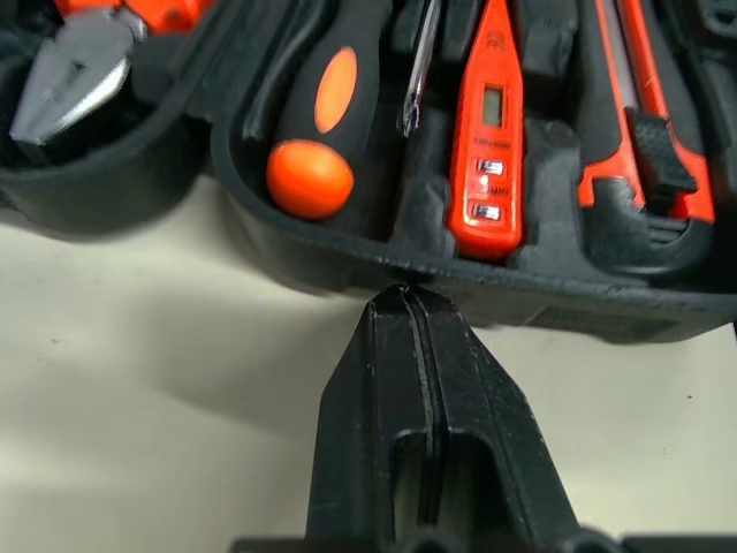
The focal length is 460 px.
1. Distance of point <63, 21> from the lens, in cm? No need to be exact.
12 cm.
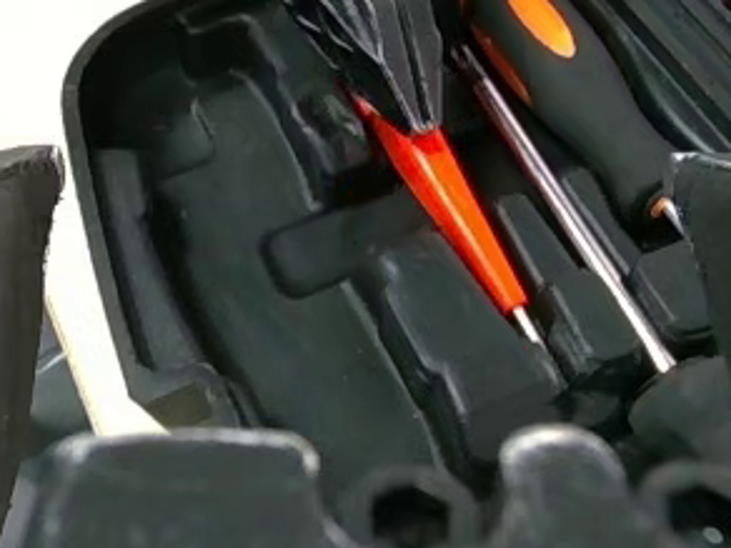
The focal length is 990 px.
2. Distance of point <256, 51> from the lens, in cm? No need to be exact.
25 cm.
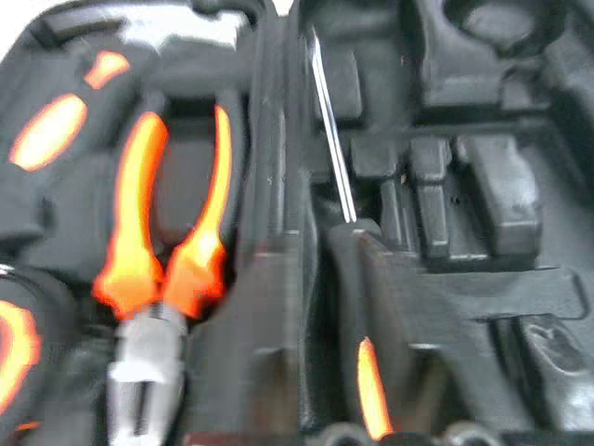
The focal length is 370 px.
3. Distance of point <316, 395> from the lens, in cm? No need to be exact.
10 cm.
